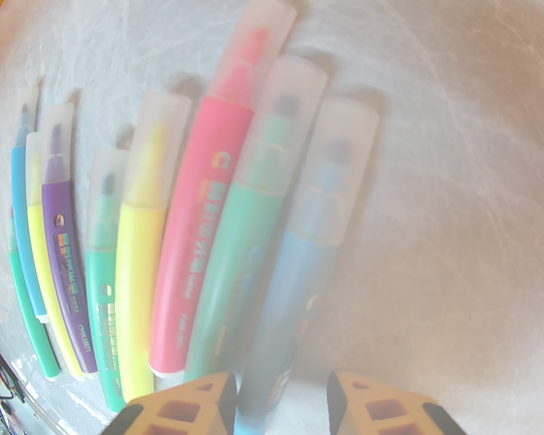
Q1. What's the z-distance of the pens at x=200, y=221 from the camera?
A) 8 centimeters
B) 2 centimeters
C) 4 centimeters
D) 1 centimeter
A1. A

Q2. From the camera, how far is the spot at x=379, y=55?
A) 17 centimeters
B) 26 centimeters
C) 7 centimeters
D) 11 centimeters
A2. C

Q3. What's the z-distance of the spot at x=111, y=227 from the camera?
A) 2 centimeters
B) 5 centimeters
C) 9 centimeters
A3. C

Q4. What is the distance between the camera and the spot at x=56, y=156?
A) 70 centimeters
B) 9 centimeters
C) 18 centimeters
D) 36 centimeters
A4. B

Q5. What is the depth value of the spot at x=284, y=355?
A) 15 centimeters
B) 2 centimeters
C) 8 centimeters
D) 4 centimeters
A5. C

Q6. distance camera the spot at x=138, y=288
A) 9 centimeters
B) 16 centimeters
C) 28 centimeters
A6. A

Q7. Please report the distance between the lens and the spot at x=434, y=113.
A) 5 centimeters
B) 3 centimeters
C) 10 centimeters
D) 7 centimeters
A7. D

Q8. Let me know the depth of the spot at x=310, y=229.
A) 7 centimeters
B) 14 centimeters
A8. A

